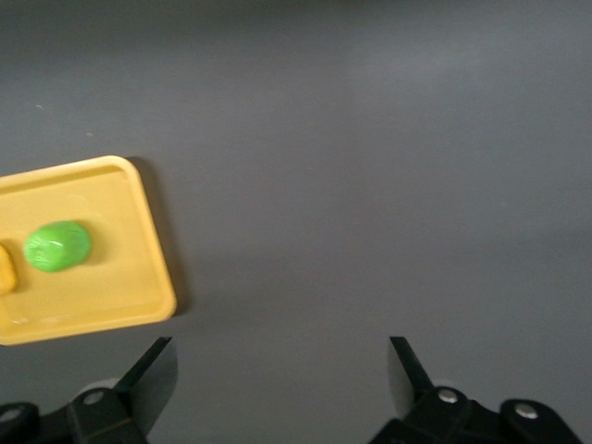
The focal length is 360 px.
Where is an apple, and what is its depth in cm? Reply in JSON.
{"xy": [56, 244], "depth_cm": 50.4}
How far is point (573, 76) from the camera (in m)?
0.488
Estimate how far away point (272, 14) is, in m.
0.484
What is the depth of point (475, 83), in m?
0.495
